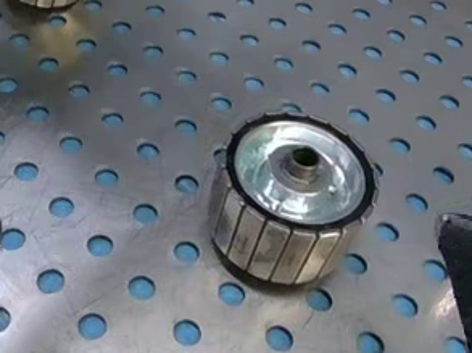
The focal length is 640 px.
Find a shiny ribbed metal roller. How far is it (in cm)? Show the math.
Position in the image: (295, 184)
Opposite edges: (250, 276), (326, 125)
Span in pixels = √((326 - 250)² + (276 - 125)²) = 169 px
Actual span ≈ 4.1 cm
Depth = focal length × actual span / span in pixels = 640 × 4.1 / 169 = 15.5 cm
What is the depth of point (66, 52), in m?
0.208
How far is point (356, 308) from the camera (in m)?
0.157
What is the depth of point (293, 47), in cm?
22.1
